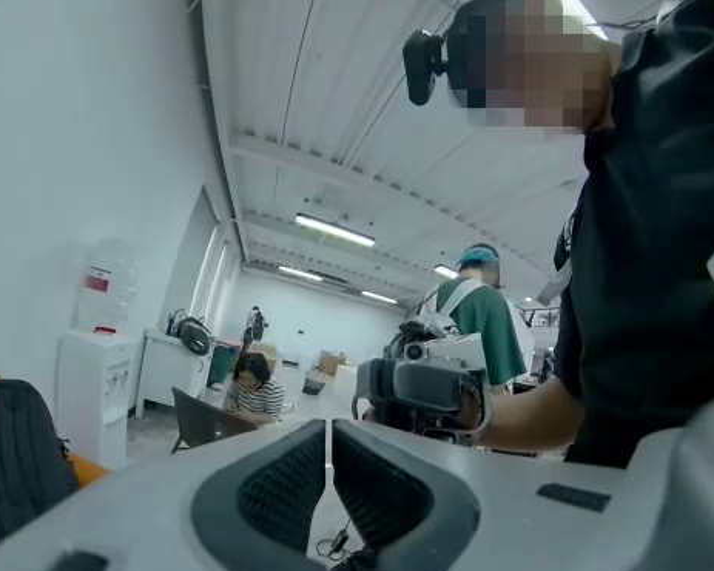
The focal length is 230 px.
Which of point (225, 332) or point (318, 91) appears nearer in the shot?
point (318, 91)

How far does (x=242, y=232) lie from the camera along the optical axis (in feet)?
13.065

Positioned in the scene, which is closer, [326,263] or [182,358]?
[182,358]

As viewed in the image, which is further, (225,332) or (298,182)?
(225,332)

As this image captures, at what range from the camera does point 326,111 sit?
169.7cm

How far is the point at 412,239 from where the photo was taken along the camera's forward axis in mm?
3628

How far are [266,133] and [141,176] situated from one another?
130.1 cm

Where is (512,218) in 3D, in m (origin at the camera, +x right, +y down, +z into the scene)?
(1.845, -0.812, 2.539)

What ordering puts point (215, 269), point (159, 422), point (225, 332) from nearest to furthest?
point (159, 422), point (215, 269), point (225, 332)

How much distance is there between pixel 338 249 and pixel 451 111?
2815 millimetres

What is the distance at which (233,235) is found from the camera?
395.4 cm

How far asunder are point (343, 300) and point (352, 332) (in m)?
0.710

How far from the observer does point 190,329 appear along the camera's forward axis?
5.487 ft

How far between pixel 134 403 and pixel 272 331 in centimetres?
312.1

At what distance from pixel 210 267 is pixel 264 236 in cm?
122.2

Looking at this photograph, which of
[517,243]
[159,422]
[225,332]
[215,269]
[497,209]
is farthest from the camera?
[225,332]

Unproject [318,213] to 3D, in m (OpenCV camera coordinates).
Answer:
(-0.555, -1.075, 3.389)

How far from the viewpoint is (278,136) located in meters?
1.991

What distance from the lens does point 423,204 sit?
266.4 centimetres

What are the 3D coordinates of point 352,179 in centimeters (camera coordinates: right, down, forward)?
(-3.1, -109.5, 234.2)

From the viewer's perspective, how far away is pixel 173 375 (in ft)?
5.025

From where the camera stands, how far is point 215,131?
6.102ft

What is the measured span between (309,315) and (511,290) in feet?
12.966
